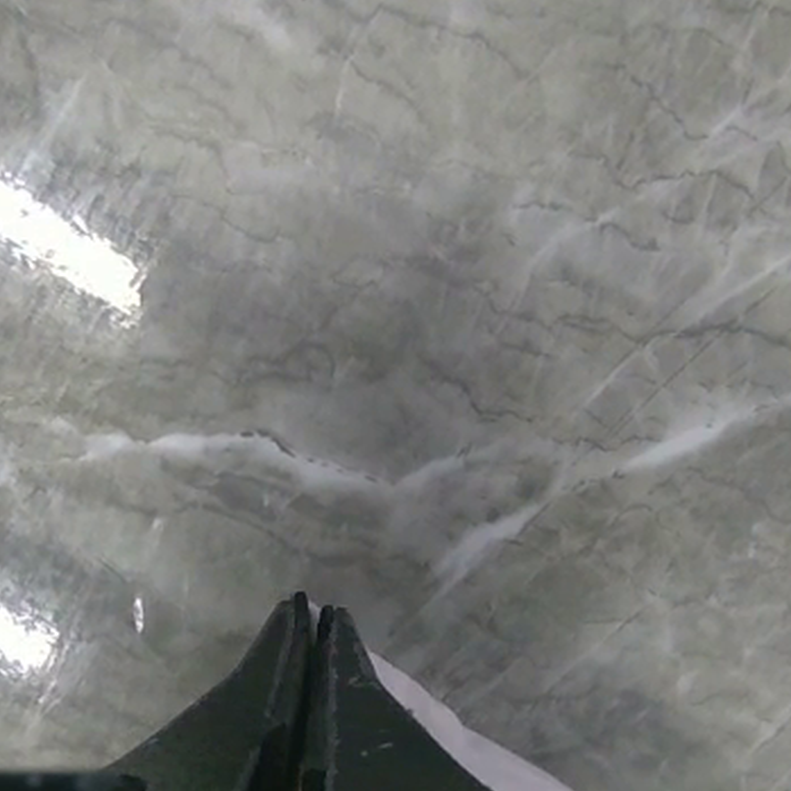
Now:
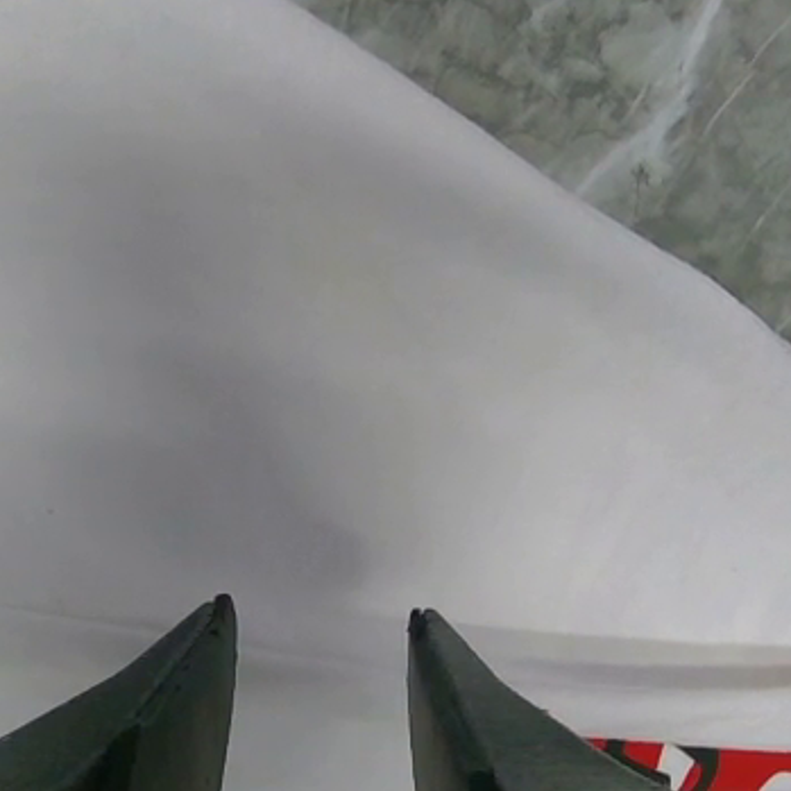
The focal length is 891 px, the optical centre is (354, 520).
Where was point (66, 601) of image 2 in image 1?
out of view
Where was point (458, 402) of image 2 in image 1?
out of view
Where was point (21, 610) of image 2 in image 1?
out of view
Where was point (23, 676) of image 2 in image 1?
out of view
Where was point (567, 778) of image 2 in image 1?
on the gripper
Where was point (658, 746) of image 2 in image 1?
out of view
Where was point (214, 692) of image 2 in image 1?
on the gripper
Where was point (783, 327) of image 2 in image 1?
out of view
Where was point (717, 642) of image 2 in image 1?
out of view
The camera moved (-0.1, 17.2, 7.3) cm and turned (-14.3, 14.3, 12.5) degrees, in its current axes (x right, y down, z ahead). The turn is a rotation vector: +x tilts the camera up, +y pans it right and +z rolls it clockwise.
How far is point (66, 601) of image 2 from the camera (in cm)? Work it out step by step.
Match in image 1: out of view, so can't triangulate
Estimated depth: about 16.5 cm
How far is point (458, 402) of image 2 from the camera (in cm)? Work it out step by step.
Match in image 1: out of view, so can't triangulate
Estimated depth: about 18.5 cm
